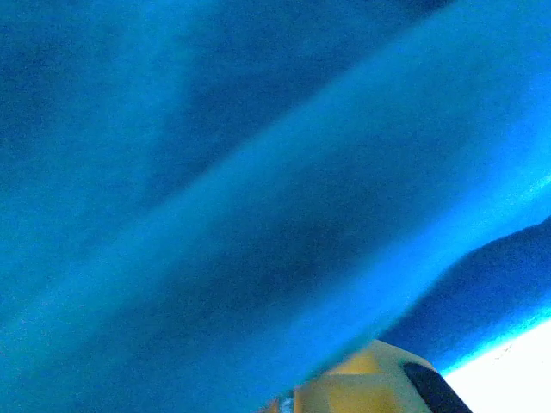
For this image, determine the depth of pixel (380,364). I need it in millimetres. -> 66 mm
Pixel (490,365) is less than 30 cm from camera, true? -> Yes
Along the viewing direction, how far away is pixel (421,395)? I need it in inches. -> 2.3 in
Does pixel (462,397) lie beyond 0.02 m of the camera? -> Yes
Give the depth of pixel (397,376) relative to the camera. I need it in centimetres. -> 6.1 cm
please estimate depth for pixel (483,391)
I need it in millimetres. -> 152 mm
